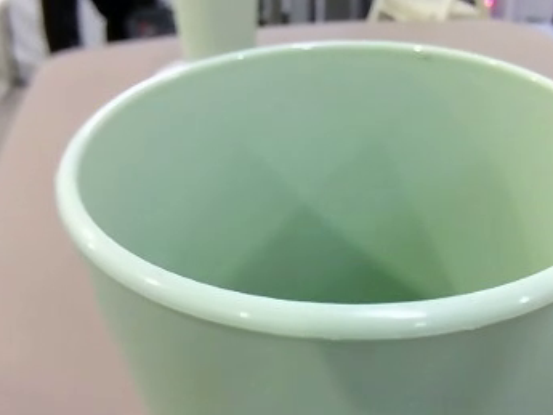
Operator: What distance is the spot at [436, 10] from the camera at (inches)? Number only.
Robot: 61
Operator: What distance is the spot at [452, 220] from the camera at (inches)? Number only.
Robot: 5
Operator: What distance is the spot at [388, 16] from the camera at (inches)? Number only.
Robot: 70
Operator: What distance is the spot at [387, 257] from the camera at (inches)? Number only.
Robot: 5
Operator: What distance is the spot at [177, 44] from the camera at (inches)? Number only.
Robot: 24
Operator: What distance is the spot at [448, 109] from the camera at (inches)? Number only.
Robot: 4
